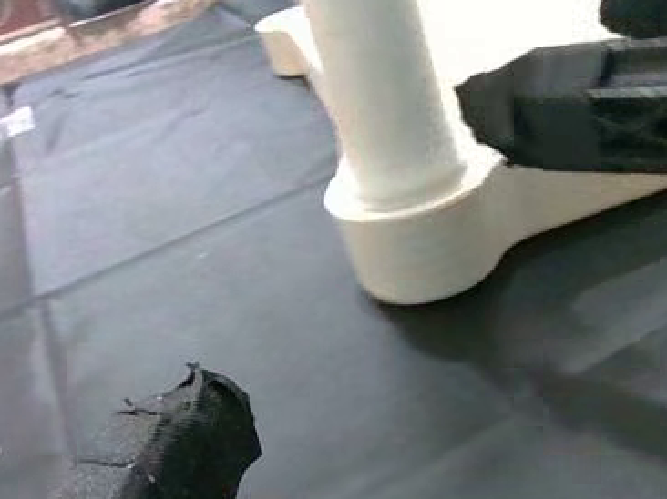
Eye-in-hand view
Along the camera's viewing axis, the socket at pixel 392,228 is 23 centimeters out.
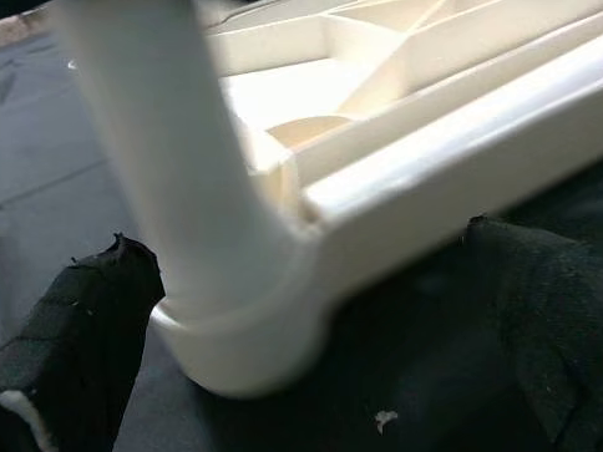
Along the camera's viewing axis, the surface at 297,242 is 15 centimeters out.
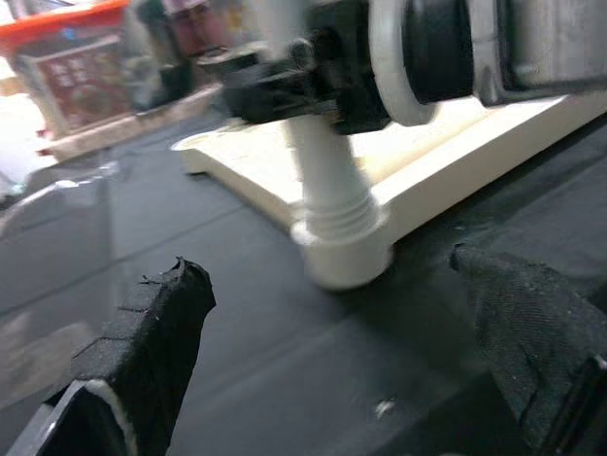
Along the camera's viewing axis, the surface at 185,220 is 38 centimeters out.
